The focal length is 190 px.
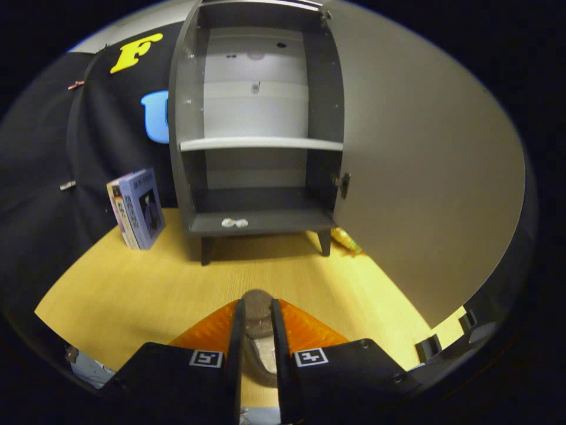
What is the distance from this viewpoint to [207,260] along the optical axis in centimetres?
43.8

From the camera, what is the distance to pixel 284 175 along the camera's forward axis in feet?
2.246

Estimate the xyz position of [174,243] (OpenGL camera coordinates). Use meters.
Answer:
(-0.328, -0.107, -0.516)

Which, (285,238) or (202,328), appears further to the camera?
(285,238)

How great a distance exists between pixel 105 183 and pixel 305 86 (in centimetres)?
99.8

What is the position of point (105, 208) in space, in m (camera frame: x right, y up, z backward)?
(-0.885, 0.036, -0.666)

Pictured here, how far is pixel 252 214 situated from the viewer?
0.462 m

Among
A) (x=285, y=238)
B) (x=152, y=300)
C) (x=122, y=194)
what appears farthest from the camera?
(x=285, y=238)

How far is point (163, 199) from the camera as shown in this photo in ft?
2.454

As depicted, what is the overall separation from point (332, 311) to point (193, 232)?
34.4 cm

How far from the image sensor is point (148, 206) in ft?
1.628

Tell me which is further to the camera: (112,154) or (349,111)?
(112,154)

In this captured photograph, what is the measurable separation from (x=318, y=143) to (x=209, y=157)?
1.296 ft

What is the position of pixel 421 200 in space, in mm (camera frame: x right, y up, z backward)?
(180, 19, -202)

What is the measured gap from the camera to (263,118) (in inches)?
22.21

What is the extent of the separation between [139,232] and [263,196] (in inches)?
15.85

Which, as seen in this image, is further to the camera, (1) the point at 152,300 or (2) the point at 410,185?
(1) the point at 152,300

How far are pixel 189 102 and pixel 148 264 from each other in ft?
1.584

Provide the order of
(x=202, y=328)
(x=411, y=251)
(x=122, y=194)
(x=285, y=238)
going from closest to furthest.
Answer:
(x=202, y=328)
(x=411, y=251)
(x=122, y=194)
(x=285, y=238)

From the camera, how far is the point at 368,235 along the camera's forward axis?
318 millimetres

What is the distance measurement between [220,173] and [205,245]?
1.061 feet

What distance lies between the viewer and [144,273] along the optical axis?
0.372m

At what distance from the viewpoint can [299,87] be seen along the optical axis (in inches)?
21.01
